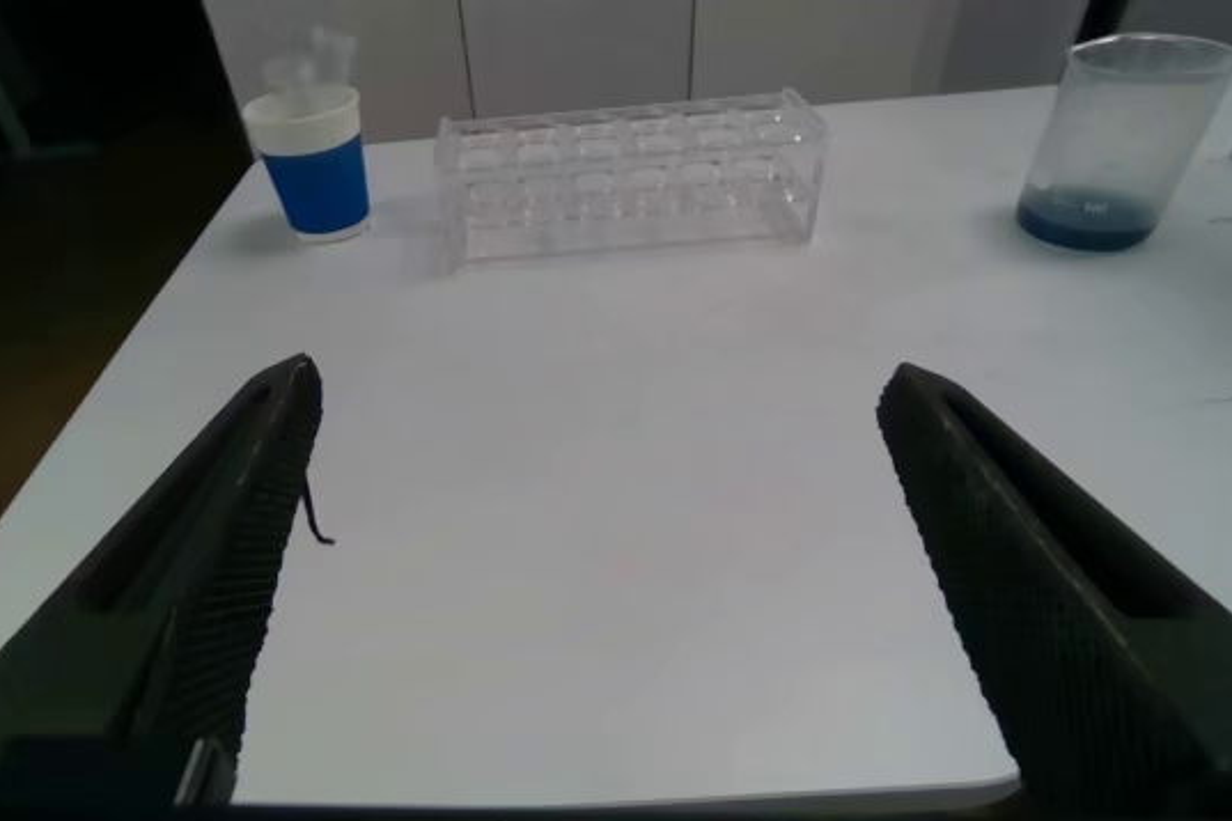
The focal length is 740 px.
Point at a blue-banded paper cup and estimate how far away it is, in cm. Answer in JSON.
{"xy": [301, 122], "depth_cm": 47.5}
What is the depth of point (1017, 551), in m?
0.09
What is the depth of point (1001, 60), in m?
1.20
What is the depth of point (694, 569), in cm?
29.2
